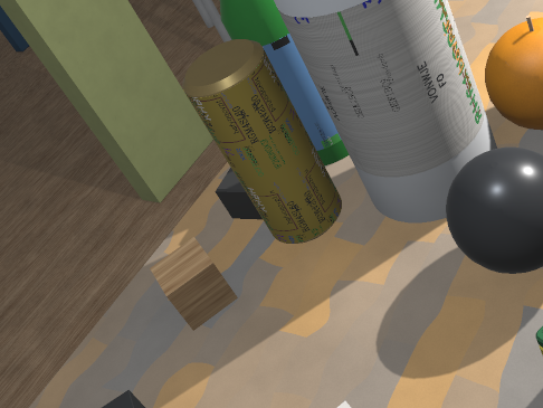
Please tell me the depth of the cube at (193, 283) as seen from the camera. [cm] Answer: About 47.7 centimeters
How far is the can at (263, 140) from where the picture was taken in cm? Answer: About 45.0 centimeters
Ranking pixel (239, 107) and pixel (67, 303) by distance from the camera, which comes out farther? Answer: Pixel (67, 303)
